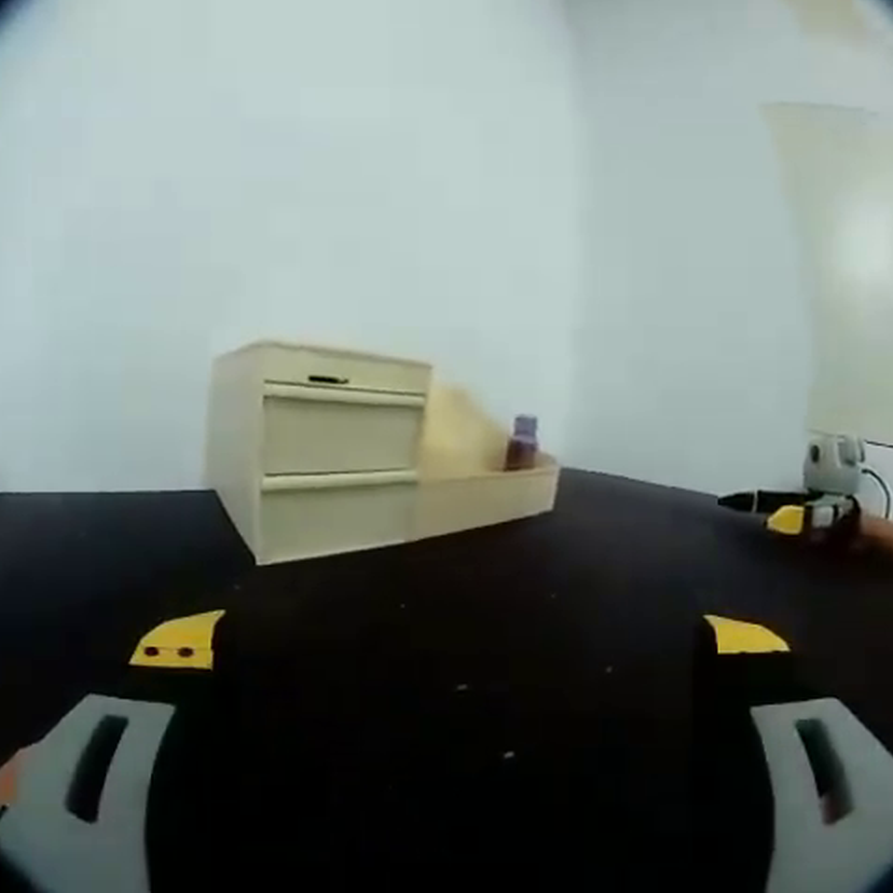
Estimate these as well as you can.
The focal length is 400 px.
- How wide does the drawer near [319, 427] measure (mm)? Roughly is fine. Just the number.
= 58
